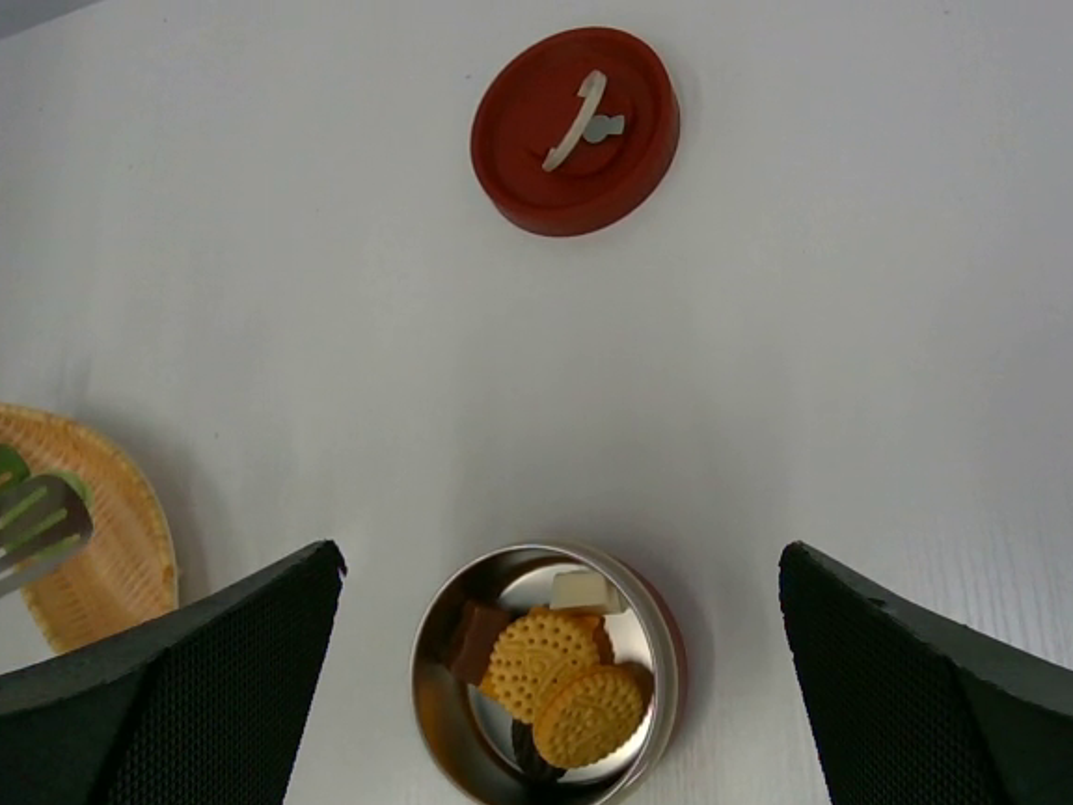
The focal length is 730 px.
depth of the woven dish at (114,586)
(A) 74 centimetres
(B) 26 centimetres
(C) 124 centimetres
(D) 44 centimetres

D

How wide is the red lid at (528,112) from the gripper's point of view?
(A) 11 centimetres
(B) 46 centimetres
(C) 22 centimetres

A

